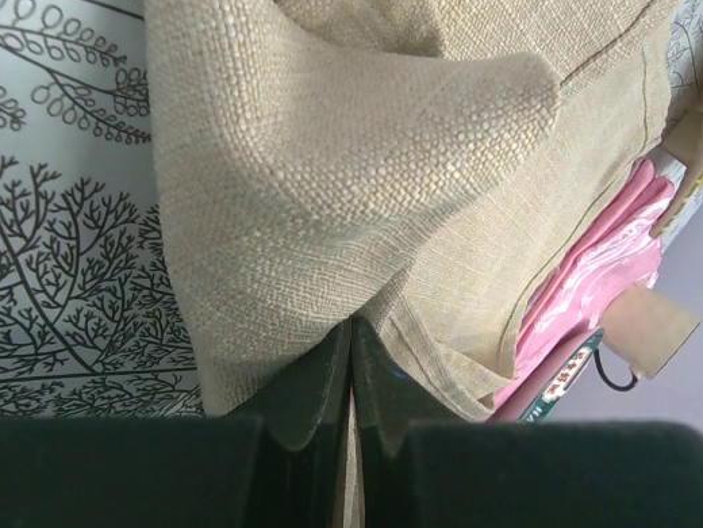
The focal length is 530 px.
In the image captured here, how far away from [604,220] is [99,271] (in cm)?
28.6

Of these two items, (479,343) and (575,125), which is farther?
(479,343)

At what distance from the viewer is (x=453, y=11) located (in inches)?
3.98

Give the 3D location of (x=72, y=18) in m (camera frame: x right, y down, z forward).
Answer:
(-0.035, -0.031, 0.066)

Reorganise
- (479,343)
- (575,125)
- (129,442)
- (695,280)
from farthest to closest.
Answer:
(695,280)
(479,343)
(575,125)
(129,442)

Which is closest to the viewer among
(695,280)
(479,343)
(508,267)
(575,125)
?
(575,125)

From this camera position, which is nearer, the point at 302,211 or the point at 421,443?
the point at 421,443

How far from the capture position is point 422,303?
19.5 centimetres

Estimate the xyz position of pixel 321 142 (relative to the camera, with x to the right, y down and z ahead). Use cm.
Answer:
(-0.4, -1.7, 7.3)

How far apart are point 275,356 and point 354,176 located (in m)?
0.046

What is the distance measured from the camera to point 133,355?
4.31 inches

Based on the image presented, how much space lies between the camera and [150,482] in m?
0.031

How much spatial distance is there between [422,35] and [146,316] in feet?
0.247

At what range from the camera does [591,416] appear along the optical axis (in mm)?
821

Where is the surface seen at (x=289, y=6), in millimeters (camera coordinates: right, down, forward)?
(-10, -40, 82)

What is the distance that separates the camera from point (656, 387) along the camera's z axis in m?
0.780

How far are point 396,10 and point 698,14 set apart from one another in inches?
8.88

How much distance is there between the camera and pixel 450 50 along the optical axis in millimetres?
105

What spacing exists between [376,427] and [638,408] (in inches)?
33.76

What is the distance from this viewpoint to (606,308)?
0.602m

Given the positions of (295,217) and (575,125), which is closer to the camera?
(295,217)

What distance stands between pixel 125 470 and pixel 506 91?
6.8cm

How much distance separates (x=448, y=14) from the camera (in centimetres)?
10.0
